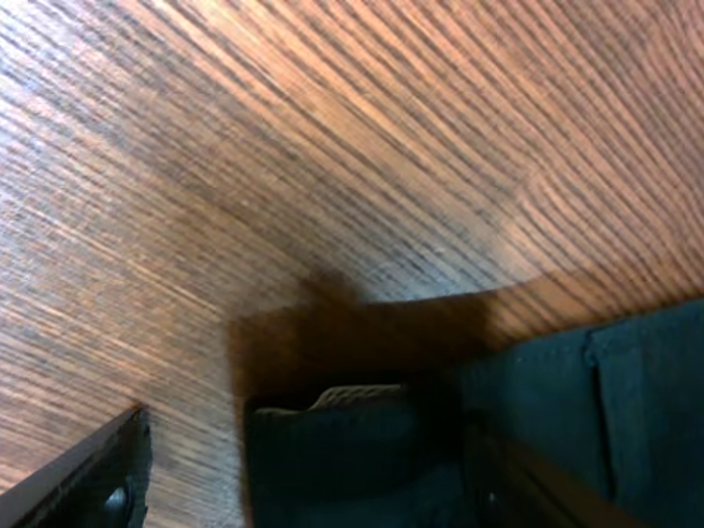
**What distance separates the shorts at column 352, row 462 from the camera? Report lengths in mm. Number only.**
107

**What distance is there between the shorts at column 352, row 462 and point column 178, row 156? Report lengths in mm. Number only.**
75

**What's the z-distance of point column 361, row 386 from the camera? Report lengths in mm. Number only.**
108

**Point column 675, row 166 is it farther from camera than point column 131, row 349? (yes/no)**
Yes.

